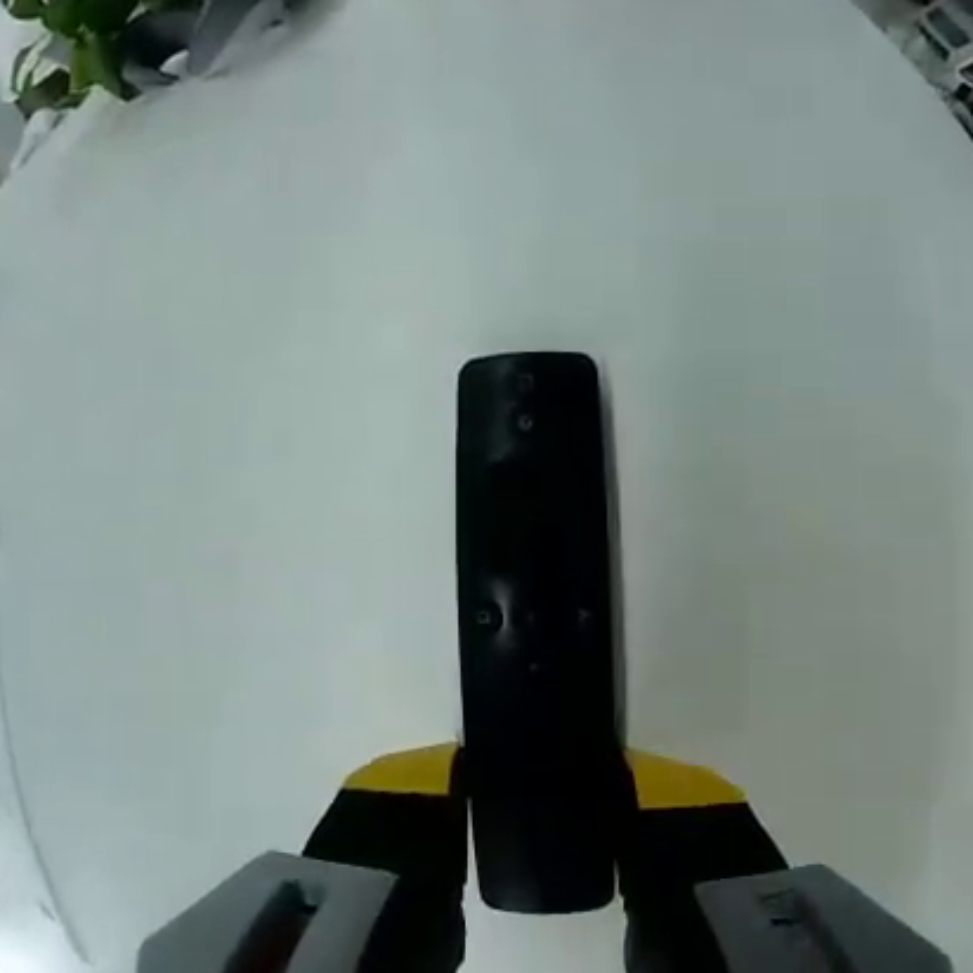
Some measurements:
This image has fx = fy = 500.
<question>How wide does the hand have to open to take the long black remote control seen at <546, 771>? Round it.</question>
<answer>0.03 metres</answer>
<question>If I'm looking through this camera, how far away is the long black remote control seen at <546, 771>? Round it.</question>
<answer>0.10 metres</answer>
